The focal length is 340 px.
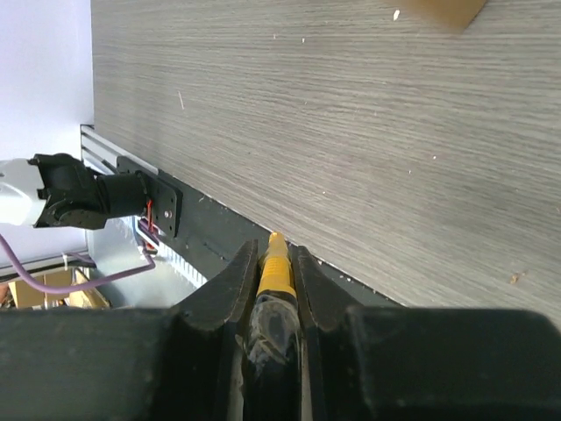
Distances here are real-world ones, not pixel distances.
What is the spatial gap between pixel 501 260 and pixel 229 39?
1.003 ft

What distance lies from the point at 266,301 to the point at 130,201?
1.443ft

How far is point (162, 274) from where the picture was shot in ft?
1.718

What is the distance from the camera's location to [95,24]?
57.8cm

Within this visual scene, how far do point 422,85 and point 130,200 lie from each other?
1.309ft

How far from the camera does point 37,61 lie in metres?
0.612

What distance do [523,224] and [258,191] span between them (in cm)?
22.2

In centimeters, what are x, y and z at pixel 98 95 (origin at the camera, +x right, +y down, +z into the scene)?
(-32.9, -20.6, 61.1)

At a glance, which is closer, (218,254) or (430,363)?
(430,363)

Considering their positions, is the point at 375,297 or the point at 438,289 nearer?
the point at 438,289

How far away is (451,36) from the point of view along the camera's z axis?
201 millimetres

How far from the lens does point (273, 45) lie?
0.300 meters

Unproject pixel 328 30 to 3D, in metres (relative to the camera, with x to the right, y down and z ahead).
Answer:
(0.035, -0.137, 0.259)

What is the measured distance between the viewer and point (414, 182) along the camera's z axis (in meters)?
0.230

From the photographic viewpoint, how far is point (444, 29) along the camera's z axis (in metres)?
0.203

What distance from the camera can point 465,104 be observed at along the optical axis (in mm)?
201

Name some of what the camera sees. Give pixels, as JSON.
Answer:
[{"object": "box", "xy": [447, 10]}]

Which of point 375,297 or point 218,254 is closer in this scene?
point 375,297
